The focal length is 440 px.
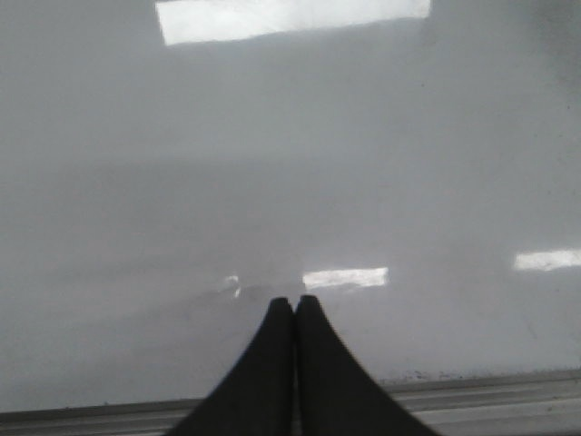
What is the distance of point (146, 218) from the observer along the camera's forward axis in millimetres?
149

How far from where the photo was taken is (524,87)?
160mm

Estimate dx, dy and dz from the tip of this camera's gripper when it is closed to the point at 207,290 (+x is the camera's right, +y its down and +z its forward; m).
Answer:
(-0.030, -0.004, 0.032)

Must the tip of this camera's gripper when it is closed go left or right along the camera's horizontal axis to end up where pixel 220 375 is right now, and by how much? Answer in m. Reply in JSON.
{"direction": "left", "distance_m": 0.025}

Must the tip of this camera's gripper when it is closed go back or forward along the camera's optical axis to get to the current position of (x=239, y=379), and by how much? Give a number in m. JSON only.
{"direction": "back", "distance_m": 0.040}

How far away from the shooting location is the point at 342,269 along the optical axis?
0.153 metres

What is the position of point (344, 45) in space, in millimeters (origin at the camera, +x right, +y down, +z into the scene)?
(18, -57, 157)

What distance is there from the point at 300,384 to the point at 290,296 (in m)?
0.063

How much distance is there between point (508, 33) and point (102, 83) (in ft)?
0.470

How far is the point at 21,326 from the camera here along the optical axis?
0.145 meters

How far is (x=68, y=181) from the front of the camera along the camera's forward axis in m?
0.148

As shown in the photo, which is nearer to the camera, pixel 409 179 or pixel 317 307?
pixel 317 307

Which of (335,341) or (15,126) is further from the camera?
(15,126)

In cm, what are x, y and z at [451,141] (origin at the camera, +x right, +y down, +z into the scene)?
(5.5, -2.4, 15.7)

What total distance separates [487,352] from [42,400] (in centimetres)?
14.8

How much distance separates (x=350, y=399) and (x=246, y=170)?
0.317 ft

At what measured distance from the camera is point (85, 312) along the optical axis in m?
0.146

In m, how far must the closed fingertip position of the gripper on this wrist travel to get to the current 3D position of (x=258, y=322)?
0.036

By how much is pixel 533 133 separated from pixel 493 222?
3.5cm

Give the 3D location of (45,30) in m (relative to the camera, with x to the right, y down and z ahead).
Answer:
(-0.084, -0.060, 0.151)

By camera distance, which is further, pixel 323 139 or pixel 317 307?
pixel 323 139

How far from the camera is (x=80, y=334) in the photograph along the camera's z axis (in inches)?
5.74

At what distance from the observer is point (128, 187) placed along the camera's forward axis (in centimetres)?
15.0

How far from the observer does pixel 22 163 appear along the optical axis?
0.148 m

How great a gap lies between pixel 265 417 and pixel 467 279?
11.0cm
